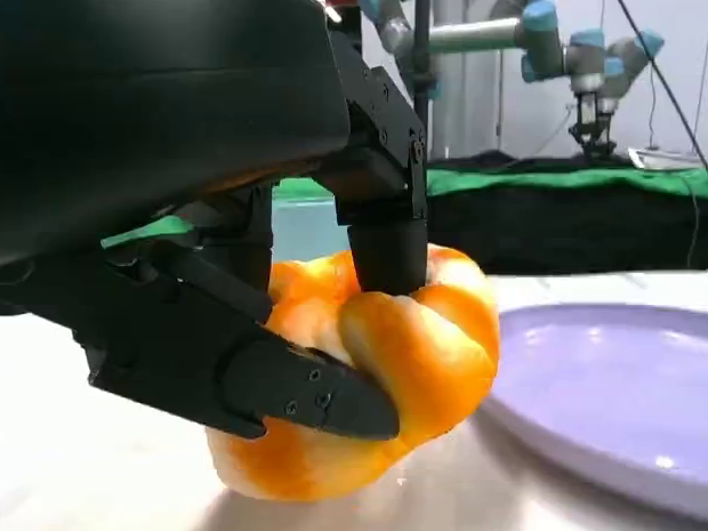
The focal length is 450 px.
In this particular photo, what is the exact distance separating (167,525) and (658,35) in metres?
1.520

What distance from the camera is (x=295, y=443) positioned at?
0.128 meters

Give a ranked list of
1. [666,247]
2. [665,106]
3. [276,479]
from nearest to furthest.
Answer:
1. [276,479]
2. [666,247]
3. [665,106]

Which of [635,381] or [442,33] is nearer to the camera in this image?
[635,381]

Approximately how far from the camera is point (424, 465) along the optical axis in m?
0.192

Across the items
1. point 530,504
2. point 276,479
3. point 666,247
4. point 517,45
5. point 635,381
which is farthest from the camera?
point 517,45

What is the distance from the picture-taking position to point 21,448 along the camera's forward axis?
0.717 ft

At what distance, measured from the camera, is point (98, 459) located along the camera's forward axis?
0.679ft

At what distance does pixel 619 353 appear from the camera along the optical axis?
28.1 centimetres

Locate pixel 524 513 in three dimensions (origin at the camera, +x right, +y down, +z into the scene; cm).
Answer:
(6.2, 9.1, 16.2)

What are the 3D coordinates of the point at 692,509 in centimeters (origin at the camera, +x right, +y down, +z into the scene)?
(10.9, 7.9, 14.1)

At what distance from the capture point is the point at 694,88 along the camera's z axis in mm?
1701

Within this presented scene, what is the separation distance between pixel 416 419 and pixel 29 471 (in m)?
0.188

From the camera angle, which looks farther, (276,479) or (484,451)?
(484,451)

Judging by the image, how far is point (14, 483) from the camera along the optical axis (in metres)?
0.193

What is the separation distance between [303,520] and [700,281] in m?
0.497

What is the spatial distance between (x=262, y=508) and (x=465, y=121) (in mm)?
1895

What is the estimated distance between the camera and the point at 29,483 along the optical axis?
0.632 feet

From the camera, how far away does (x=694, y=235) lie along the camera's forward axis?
2.294 feet

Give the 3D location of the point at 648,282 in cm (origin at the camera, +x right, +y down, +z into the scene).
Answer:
(31.4, 1.8, 47.3)

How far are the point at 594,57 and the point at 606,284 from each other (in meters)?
0.828

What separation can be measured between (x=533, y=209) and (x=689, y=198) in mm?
231

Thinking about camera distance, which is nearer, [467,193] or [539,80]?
[467,193]
